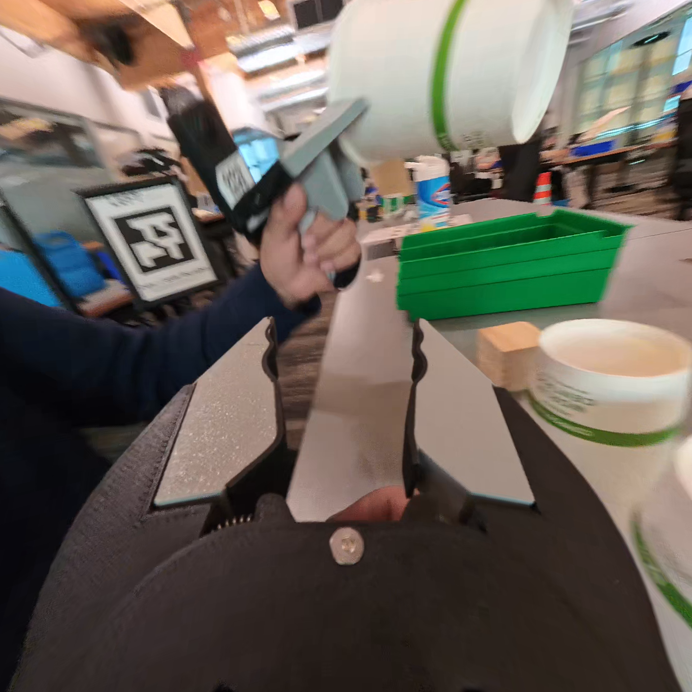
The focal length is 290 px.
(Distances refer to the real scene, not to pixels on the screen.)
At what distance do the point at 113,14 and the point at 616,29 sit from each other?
7155 mm

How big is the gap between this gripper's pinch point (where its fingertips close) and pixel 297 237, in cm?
15.0

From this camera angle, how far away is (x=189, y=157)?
25.5 cm

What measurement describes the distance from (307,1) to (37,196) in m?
3.65

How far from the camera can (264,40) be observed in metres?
3.45

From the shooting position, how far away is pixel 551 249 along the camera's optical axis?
14.81 inches

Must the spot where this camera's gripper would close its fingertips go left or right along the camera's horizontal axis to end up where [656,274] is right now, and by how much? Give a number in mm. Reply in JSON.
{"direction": "right", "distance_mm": 477}

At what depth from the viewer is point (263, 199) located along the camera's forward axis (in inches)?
8.77

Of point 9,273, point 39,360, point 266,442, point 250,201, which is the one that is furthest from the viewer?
point 9,273

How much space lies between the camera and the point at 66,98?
3.40 meters

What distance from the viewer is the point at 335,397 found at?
1.134 ft

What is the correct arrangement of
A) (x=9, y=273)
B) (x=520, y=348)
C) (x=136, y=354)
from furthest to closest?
(x=9, y=273) > (x=136, y=354) > (x=520, y=348)

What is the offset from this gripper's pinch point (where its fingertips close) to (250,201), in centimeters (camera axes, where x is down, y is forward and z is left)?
(-9.8, 7.3, 7.4)

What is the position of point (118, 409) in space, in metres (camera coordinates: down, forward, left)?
(0.080, 0.365, 0.286)

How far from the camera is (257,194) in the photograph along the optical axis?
0.22 metres

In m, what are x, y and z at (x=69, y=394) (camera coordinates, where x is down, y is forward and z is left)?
(0.055, 0.329, 0.313)

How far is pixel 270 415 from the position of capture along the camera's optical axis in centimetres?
8.0

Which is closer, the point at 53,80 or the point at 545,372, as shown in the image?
the point at 545,372

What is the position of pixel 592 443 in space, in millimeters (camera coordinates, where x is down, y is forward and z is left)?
(52, 155, -132)

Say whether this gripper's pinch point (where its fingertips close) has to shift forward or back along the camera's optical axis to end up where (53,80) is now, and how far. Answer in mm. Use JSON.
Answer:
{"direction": "forward", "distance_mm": 3138}

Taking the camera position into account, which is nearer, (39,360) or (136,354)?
(39,360)

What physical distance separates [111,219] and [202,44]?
15.980 feet

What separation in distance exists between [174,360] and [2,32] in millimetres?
5206

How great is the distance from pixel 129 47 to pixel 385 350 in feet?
19.39

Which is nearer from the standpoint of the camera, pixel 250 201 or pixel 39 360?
pixel 250 201

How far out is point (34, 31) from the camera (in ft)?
9.97

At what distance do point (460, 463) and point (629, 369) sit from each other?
141mm
